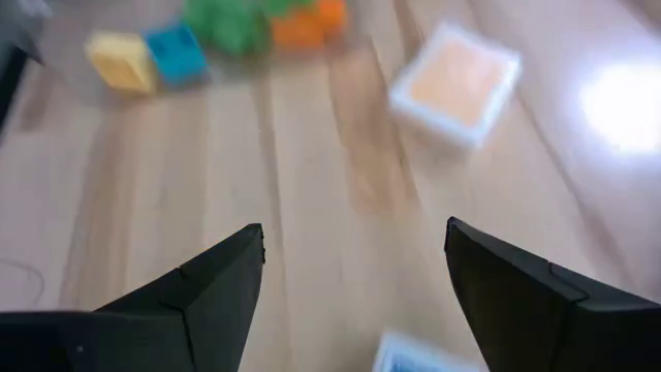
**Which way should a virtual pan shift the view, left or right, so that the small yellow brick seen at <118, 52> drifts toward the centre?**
left

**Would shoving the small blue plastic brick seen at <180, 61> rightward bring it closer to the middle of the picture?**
yes

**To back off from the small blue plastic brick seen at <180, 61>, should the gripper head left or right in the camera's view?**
right

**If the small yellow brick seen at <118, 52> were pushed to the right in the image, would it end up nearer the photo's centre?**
yes

